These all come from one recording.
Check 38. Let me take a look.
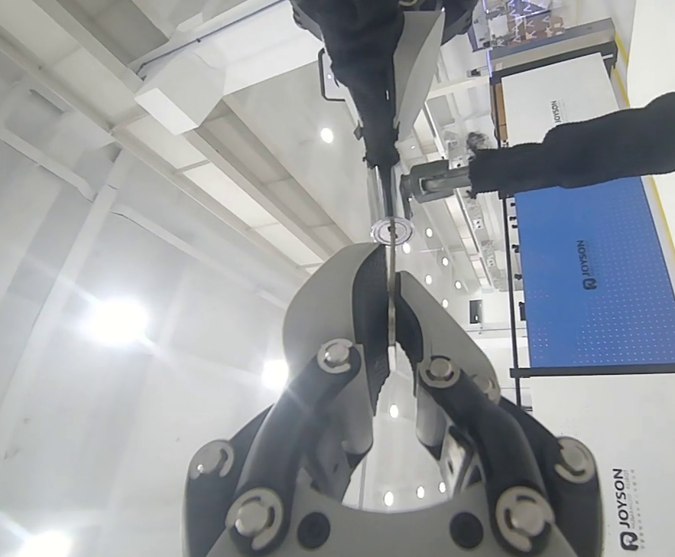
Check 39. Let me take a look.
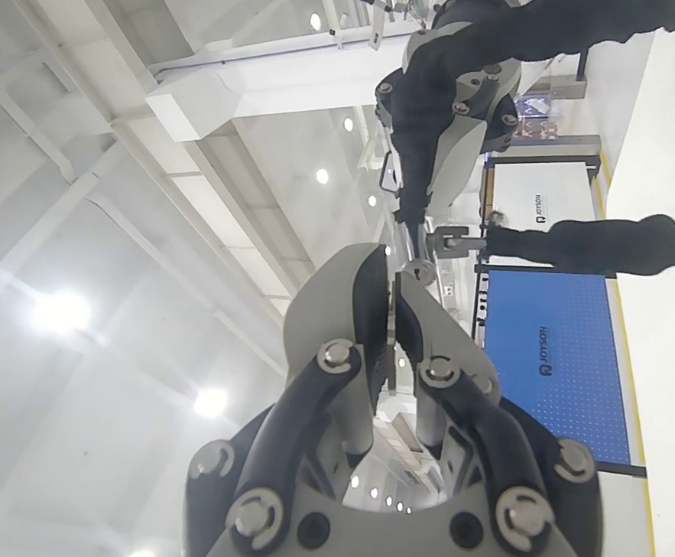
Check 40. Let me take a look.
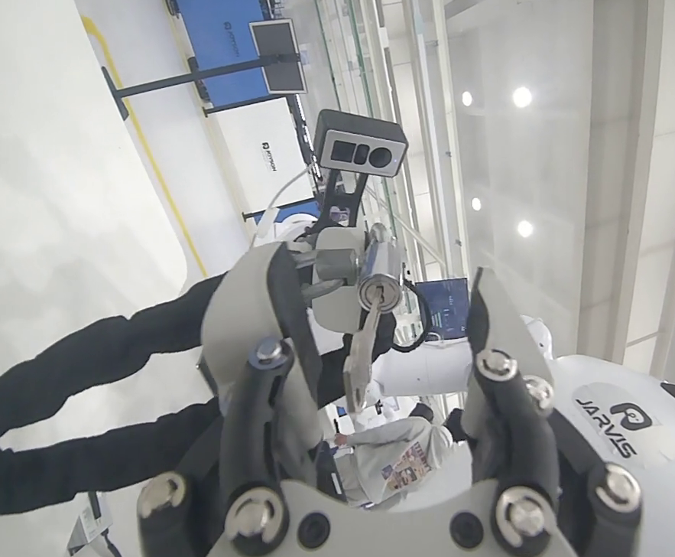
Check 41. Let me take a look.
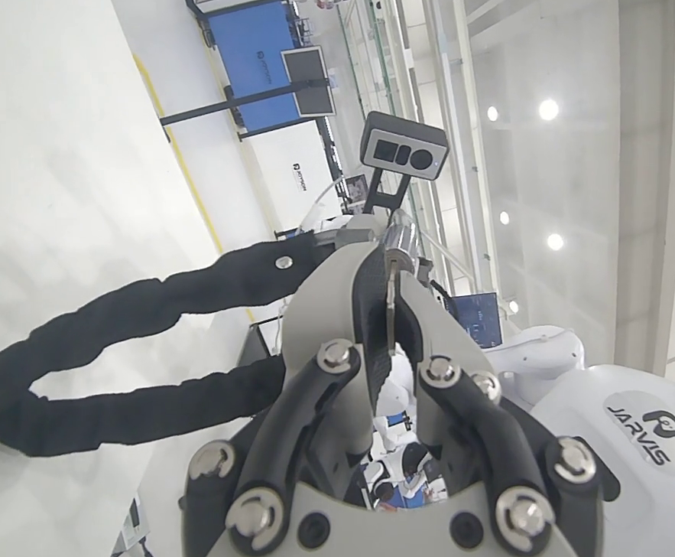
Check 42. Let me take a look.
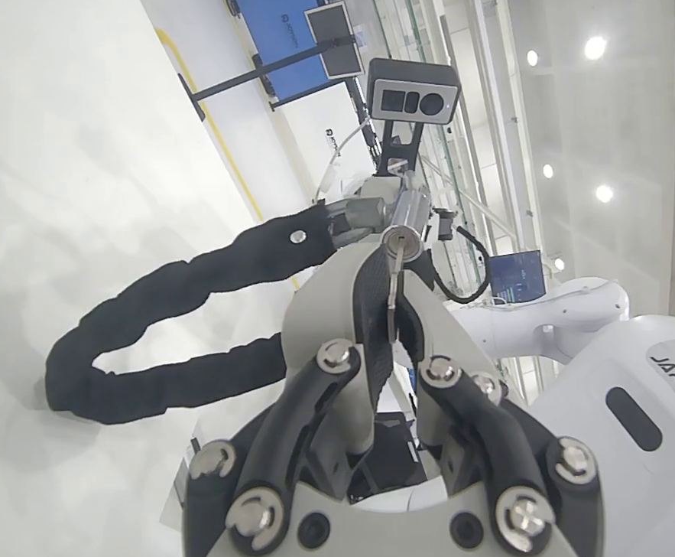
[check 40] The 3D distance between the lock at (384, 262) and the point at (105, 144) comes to 0.5 metres.
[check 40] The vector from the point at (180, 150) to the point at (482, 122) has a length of 4.0 metres.
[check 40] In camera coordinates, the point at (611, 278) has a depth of 4.4 metres.
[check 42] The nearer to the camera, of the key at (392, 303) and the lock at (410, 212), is the key.
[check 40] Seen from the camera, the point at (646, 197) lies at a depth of 3.5 metres.
